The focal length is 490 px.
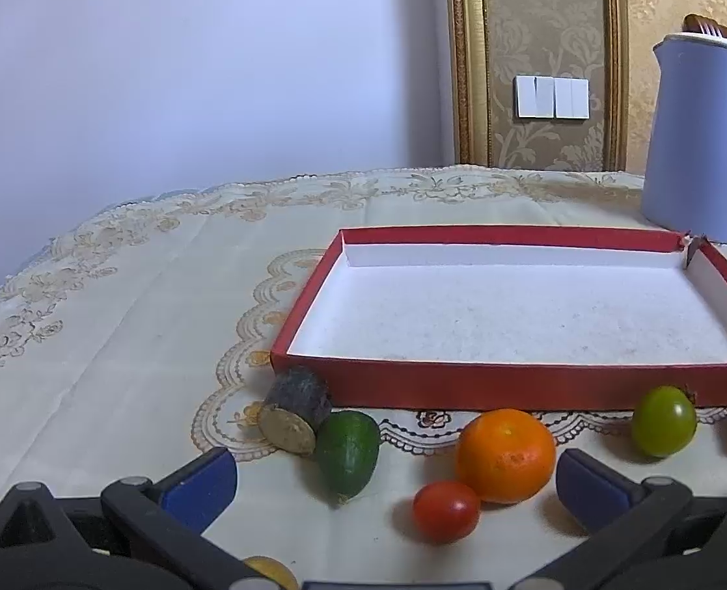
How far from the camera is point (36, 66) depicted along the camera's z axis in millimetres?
804

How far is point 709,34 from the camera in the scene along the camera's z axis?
0.822m

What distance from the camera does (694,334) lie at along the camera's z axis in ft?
0.913

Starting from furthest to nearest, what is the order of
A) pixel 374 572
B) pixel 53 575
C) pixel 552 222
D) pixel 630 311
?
pixel 552 222, pixel 630 311, pixel 374 572, pixel 53 575

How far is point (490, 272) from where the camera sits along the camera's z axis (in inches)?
14.77

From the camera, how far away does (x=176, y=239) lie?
54.0cm

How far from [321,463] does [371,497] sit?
0.027 metres

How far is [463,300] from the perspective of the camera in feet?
1.123

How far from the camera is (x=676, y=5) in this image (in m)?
0.840

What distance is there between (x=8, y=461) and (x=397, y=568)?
244 mm

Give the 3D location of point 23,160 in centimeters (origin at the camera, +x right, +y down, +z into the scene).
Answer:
(-78.4, -32.3, 88.4)

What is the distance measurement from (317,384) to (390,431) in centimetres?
4.4

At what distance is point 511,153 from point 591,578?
97.4cm

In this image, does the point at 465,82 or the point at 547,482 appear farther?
the point at 465,82

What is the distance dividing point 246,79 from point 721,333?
0.922m

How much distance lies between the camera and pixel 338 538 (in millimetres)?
182

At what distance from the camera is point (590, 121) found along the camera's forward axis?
2.993 feet

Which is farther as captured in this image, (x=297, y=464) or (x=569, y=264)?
(x=569, y=264)

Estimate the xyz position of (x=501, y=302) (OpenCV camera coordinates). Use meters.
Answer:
(0.098, 0.004, 0.337)

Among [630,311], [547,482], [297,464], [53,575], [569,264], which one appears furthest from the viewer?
[569,264]

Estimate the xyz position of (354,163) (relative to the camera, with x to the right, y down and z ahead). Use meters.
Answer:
(-0.022, -0.277, 0.999)

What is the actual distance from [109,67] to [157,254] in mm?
638

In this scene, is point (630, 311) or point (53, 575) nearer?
point (53, 575)
